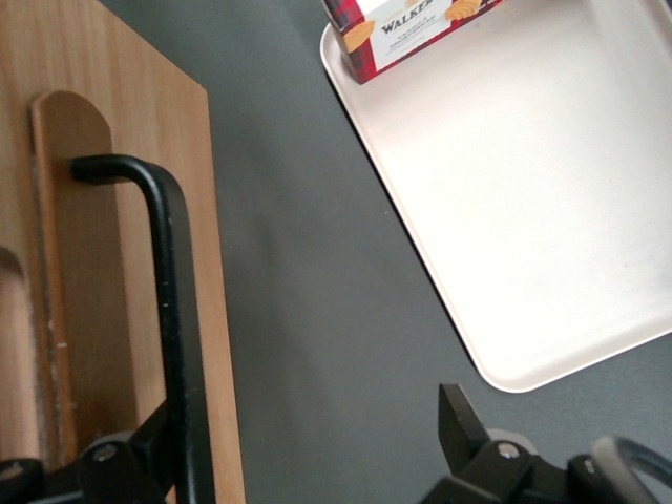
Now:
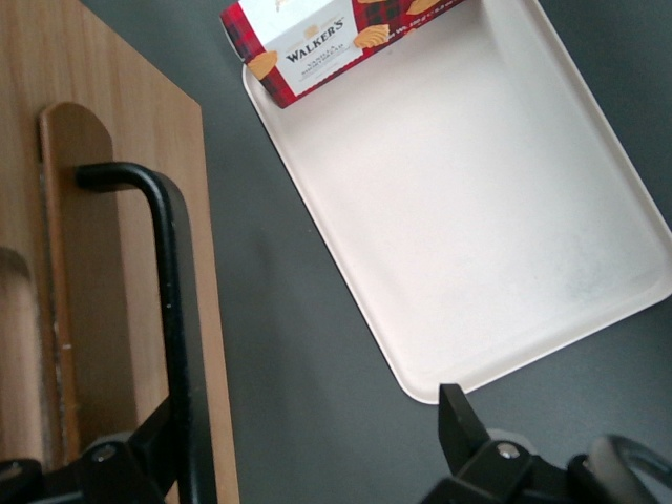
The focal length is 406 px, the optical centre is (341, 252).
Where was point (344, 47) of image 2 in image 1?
[435, 19]
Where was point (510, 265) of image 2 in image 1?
[599, 251]
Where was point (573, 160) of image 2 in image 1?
out of view
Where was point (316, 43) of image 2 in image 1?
[413, 13]
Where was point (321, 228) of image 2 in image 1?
[400, 210]
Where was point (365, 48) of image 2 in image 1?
[454, 21]
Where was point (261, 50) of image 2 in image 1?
[361, 20]
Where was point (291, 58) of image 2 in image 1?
[385, 29]
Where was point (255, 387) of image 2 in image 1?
[326, 371]
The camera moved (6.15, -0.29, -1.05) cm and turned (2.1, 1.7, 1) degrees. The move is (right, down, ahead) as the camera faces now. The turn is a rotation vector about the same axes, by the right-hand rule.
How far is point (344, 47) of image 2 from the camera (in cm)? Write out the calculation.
Same point in image 1: (435, 19)
Lens distortion: small
Corrected for the turn = (435, 19) rotated by (-2.1, -1.7, -1) degrees = (417, 38)
Parallax in x = 417 - 344 = 73 px
Pixels from centre = 417 - 341 = 76 px
Depth = (focal length * move right - pixels from centre * move ahead) / parallax = (406 * 6.15 - 76 * (-1.05)) / 73 = (2496.9 - (-79.8)) / 73 = 2576.7 / 73 = 35.3 cm
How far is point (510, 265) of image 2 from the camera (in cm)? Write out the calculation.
Same point in image 1: (599, 251)
Lens distortion: small
Corrected for the turn = (599, 251) rotated by (-2.1, -1.7, -1) degrees = (583, 261)
Parallax in x = 583 - 510 = 73 px
Pixels from centre = 583 - 341 = 242 px
Depth = (focal length * move right - pixels from centre * move ahead) / parallax = (406 * 6.15 - 242 * (-1.05)) / 73 = (2496.9 - (-254.1)) / 73 = 2751 / 73 = 37.7 cm
